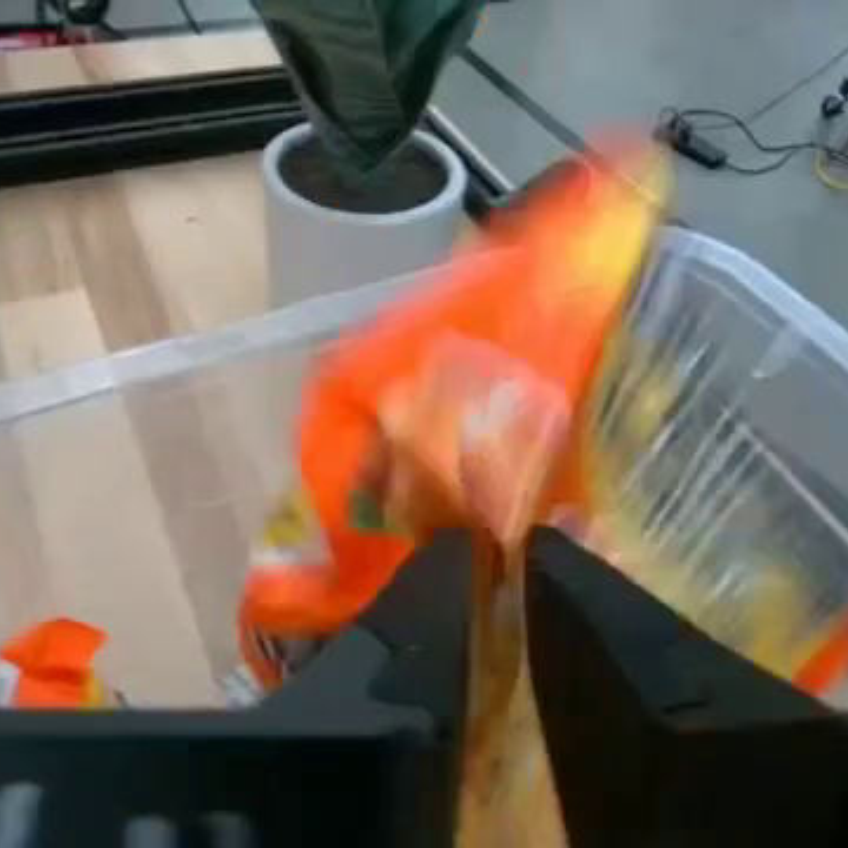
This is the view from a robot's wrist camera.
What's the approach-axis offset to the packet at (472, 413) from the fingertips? 1.0 centimetres
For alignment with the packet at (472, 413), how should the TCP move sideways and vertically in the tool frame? 0.3 centimetres left, then 1.9 centimetres up
